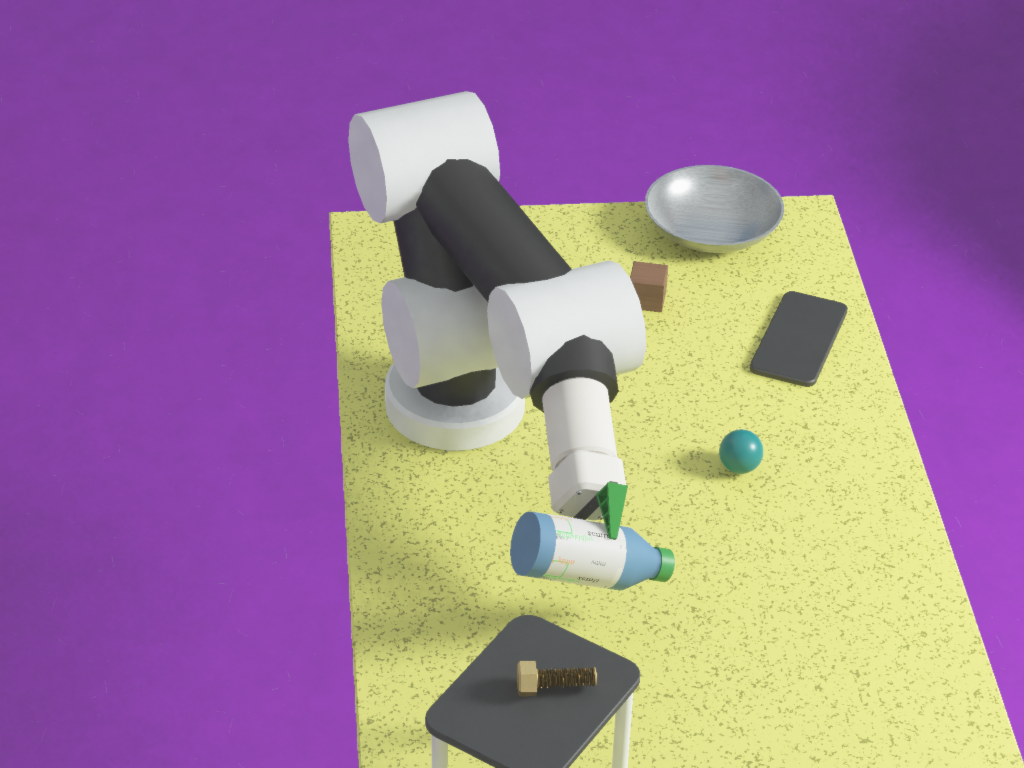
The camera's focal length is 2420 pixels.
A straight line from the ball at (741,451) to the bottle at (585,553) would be 0.29 metres long.
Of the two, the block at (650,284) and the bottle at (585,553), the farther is the block.
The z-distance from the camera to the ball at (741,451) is 2.29 metres.
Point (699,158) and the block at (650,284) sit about 1.74 metres from each other.
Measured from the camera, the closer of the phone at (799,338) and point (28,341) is the phone at (799,338).
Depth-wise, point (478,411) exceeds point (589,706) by 0.43 metres.
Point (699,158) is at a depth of 4.20 metres.
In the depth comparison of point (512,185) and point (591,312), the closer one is point (591,312).
